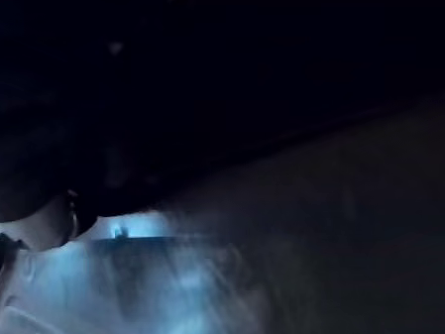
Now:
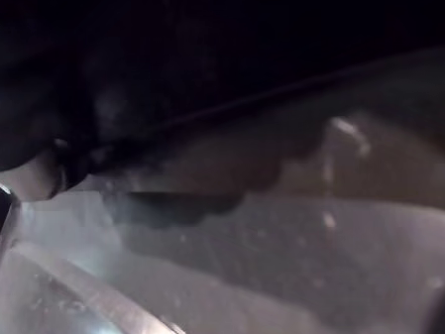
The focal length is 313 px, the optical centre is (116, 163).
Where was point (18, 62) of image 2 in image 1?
moved
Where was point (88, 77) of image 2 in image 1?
moved
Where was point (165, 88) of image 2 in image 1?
moved
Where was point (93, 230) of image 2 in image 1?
moved
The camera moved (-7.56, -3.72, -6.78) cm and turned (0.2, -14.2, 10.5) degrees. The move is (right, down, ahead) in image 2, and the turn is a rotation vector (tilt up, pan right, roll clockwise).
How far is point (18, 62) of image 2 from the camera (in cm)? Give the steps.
Match in image 1: it moved, so can't triangulate
Estimated depth: about 6.2 cm
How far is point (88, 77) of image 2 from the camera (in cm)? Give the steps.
Match in image 1: it moved, so can't triangulate
Estimated depth: about 7.8 cm
